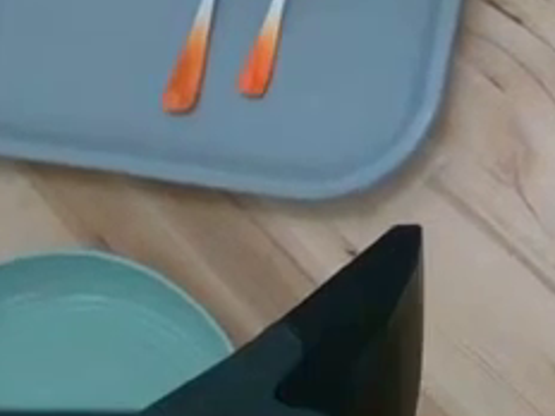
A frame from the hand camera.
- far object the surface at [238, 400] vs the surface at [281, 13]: surface at [281, 13]
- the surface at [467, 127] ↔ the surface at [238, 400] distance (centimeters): 35.9
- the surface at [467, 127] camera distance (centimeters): 40.4
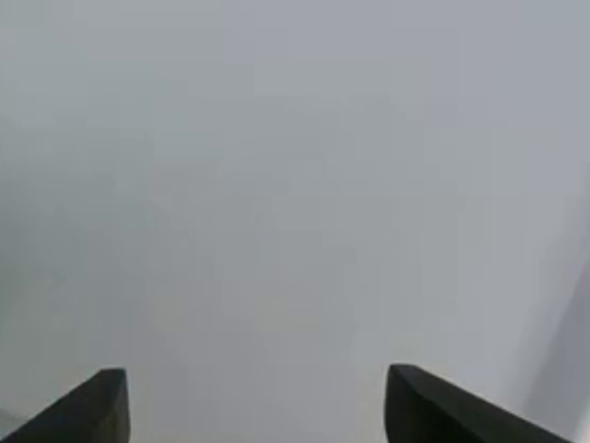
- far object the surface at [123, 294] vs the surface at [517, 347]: surface at [517, 347]
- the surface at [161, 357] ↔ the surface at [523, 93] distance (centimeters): 18.3
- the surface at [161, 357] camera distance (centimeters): 25.6
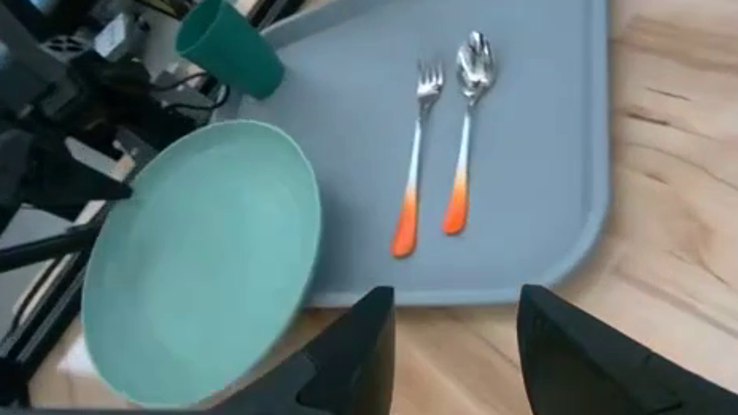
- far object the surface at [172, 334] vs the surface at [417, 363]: surface at [172, 334]
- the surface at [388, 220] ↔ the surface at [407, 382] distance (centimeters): 13.2
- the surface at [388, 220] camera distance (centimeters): 42.1
